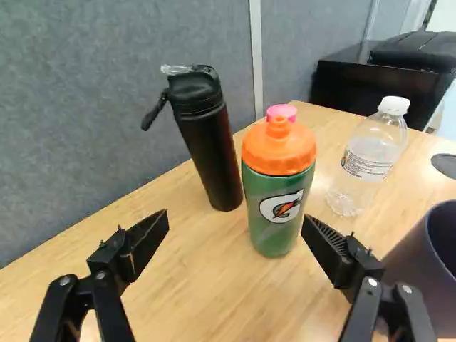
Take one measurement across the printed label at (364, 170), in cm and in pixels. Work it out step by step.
True span ≈ 3.0 cm
Endpoints: (362, 179), (367, 159)
Span in the image = √((367 − 362)² + (179 − 159)²) = 21 px
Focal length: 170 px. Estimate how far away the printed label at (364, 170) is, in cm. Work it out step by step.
Distance = focal length × true span / span in the image = 170 × 3.0 / 21 = 24.3 cm
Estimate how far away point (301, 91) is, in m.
0.76
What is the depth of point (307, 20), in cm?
59.0
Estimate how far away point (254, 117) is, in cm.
64.1
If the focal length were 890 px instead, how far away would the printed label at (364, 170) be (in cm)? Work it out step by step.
Distance = focal length × true span / span in the image = 890 × 3.0 / 21 = 127.1 cm
